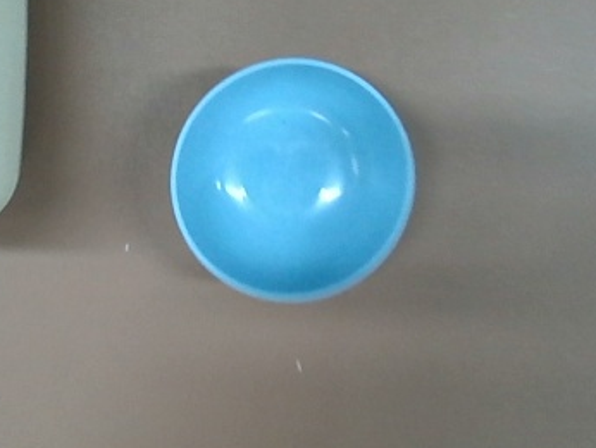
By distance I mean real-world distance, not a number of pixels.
Length of the straight line joining pixel x=279, y=124 and pixel x=138, y=40?
101 mm.

Estimate the true distance between pixel x=581, y=400 and pixel x=298, y=414.
195 mm.

Give the depth of pixel x=534, y=328 relative to the camera.
463 mm.

Any idea how far pixel x=534, y=328 is from pixel x=204, y=200?
240 mm.

Work out how far pixel x=197, y=207 is from the camera's viewpoint.
386 mm.

Camera-to-pixel x=204, y=200 range?
391 mm.

